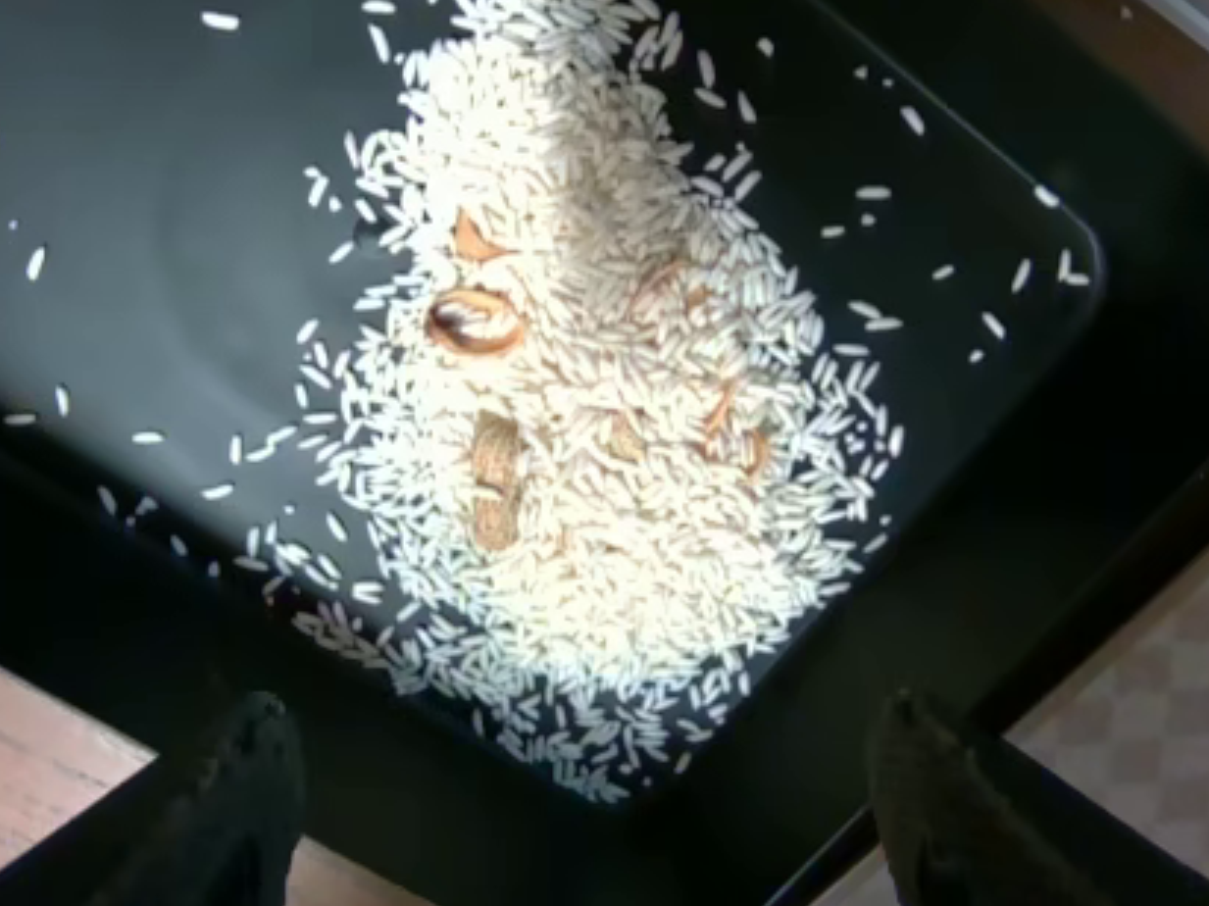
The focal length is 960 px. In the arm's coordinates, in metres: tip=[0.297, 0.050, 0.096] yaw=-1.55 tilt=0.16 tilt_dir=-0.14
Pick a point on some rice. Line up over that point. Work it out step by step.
Rice: at (601, 404)
Where the gripper would land: (561, 427)
Gap right in the image ≈ 0.008 m
Gap up in the image ≈ 0.005 m
Image right, in the arm's axes = (cos(yaw), sin(yaw)) = (cos(-1.55), sin(-1.55)) = (0.021, -1.000)
Image up, in the arm's axes = (-sin(yaw), cos(yaw)) = (1.000, 0.021)
Move = gap right · image right + gap up · image up = 0.008 · (0.021, -1.000) + 0.005 · (1.000, 0.021) = (0.005, -0.008) m
Goal = tip + move = (0.297, 0.050) + (0.005, -0.008) = (0.302, 0.042) m
Distance to move = √(0.005² + (-0.008)²) = 0.009 m
Lined up before moving (within 0.02 m)? 0.009 < 0.02, so yes
